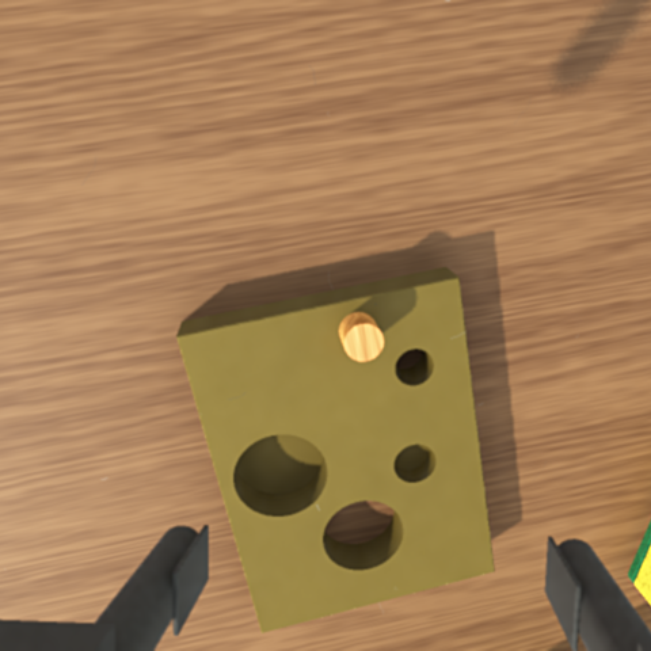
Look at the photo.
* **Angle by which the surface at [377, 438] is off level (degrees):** 0
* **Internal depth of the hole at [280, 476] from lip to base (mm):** 18
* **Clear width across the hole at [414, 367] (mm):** 17
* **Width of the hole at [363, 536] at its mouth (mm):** 37
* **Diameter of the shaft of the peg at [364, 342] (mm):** 15
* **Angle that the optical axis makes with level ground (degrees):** 71
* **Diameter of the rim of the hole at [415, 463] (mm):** 19
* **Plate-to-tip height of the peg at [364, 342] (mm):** 15
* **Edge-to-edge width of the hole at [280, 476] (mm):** 40
